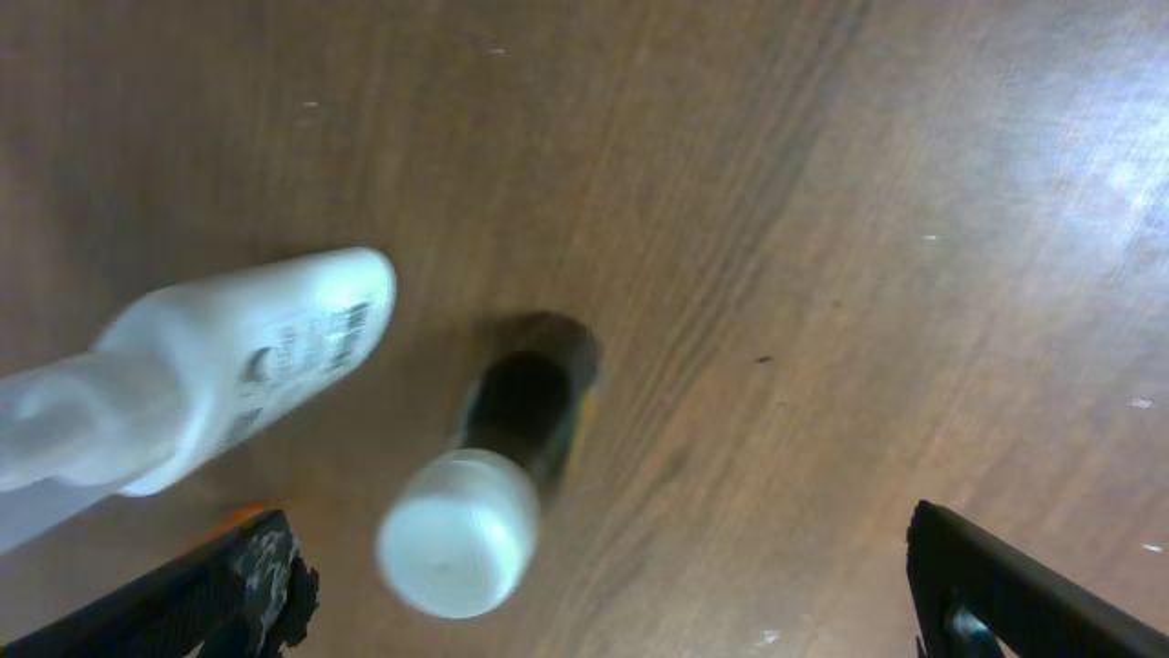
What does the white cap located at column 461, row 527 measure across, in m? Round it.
0.03m.
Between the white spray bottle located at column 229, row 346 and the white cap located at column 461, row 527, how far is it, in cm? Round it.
7cm.
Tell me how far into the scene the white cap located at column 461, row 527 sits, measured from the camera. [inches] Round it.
5in.
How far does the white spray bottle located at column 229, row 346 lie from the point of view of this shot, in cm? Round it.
14cm.
